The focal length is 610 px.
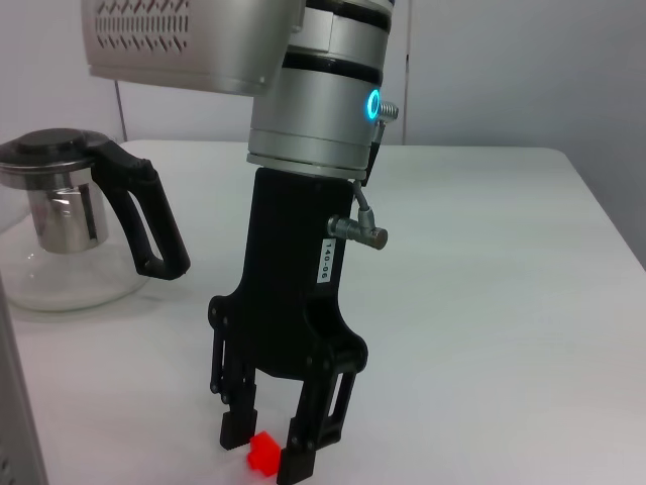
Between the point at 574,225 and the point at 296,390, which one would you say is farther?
the point at 574,225

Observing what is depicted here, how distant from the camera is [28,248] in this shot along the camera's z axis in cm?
51.6

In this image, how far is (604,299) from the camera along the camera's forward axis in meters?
0.46

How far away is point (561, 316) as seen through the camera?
1.456 ft

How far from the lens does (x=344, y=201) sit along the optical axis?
0.26 meters

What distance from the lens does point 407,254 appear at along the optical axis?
1.752ft

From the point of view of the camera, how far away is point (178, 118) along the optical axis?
0.84m

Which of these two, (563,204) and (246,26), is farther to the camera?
(563,204)

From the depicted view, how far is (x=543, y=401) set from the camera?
0.36m

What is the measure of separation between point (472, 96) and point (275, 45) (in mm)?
628

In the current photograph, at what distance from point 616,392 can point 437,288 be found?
150 millimetres

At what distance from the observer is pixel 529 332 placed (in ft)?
1.40

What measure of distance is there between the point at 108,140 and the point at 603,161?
643 millimetres

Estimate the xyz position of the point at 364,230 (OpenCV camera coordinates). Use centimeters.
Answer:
(2.0, -0.7, 25.2)

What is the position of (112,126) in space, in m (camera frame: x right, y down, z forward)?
(-0.266, -0.157, 0.809)

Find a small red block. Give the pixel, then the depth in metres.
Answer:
[262, 455], 0.318 metres

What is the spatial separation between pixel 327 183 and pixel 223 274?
27.7 cm

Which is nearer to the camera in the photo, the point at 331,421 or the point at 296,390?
the point at 331,421
